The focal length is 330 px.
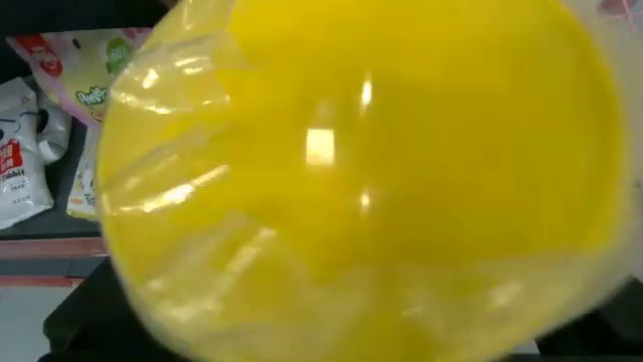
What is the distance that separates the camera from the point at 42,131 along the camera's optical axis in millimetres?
505

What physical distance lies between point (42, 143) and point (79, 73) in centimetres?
29.1

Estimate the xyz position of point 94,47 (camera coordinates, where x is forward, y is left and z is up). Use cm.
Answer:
(26.2, 17.9, 10.7)

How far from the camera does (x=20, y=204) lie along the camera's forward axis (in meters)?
0.487

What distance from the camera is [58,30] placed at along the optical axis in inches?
10.60

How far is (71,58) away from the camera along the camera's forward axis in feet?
0.916

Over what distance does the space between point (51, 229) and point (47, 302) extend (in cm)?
74.9

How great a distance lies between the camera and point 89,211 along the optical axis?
1.464ft

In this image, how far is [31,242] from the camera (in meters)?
0.492

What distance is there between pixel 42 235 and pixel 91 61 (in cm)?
35.4

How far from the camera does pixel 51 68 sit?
0.299m

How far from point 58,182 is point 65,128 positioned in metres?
0.089

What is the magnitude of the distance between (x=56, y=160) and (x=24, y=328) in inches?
33.20

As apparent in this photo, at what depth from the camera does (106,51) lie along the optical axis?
0.257 m

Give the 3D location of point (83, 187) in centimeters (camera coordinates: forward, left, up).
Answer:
(44.7, 31.9, -0.7)

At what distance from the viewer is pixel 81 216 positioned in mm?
449

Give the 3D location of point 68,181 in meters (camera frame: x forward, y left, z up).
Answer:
(0.496, 0.377, 0.001)
